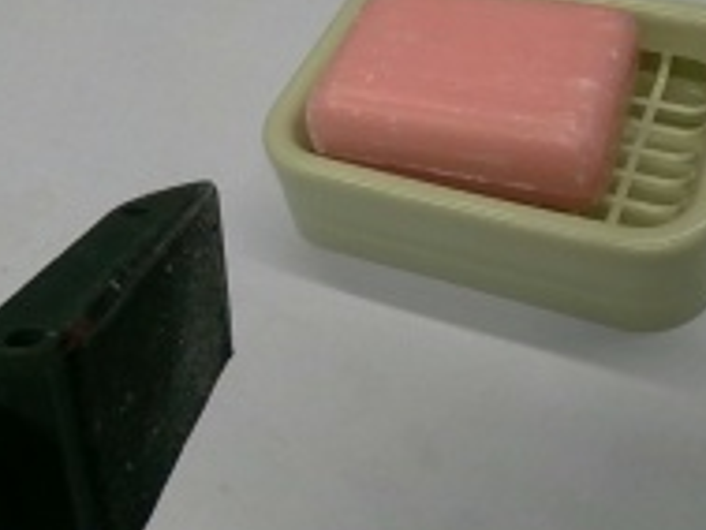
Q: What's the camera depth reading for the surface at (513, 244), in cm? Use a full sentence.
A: From the lens, the surface at (513, 244) is about 18.8 centimeters away.
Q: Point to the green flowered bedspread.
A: The camera can't see the green flowered bedspread from here.
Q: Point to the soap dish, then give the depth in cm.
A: (524, 147), 18.1 centimeters
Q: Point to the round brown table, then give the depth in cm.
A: I'd need a view that shows the round brown table, and this one doesn't.
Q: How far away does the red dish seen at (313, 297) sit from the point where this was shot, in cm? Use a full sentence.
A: I can't see the red dish here.
